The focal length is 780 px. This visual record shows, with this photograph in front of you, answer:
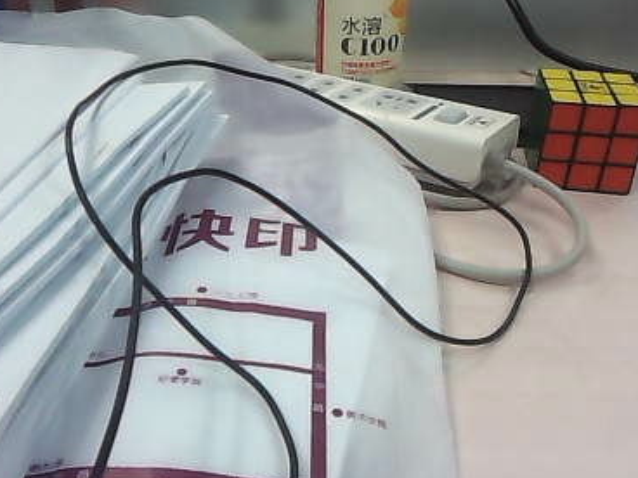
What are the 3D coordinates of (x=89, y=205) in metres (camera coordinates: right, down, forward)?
(-0.085, -0.012, 0.288)

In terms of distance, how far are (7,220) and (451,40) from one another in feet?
1.508

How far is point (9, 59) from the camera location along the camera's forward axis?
40.6cm

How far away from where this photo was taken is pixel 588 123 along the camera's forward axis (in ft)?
1.526

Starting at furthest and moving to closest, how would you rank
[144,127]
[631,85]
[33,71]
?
[631,85] → [33,71] → [144,127]

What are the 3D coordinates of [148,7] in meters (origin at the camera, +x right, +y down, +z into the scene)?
(-0.138, -0.187, 0.628)

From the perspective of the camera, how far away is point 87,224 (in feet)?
0.982

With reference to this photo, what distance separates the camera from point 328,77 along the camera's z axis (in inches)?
21.09

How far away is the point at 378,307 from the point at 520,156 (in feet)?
0.726

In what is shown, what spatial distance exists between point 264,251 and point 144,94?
0.098m

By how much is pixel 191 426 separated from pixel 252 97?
0.236m

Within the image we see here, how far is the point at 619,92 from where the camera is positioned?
475mm

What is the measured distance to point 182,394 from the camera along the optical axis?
11.02 inches

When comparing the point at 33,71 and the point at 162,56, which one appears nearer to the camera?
the point at 33,71

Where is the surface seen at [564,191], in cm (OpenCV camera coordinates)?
(15.1, -2.9, 48.9)

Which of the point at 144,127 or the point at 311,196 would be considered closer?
the point at 144,127

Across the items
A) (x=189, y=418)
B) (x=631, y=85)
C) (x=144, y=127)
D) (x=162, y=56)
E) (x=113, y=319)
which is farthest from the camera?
(x=631, y=85)

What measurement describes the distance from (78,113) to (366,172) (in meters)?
0.154

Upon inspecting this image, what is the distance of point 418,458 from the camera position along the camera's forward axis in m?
0.290

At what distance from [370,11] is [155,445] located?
0.359m

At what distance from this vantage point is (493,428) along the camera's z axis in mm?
316

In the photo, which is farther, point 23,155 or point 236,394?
point 23,155

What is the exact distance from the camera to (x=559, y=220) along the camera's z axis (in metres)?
0.458
